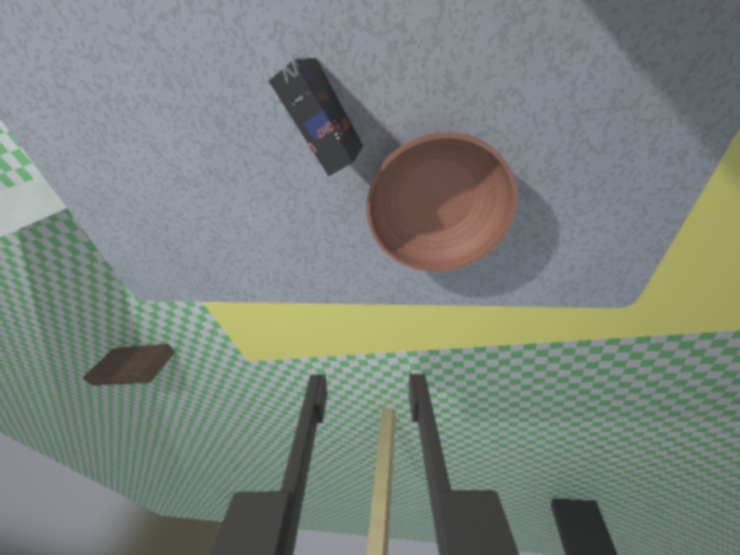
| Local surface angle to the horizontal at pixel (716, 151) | 1° |
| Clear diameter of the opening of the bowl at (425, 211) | 12.4 centimetres |
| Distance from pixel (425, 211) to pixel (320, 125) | 13.3 centimetres |
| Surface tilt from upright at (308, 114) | 90° |
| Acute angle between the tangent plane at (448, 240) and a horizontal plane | 34° |
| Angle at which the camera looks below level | 52° |
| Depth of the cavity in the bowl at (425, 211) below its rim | 3.3 centimetres |
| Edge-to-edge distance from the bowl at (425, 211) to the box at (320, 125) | 2.1 centimetres |
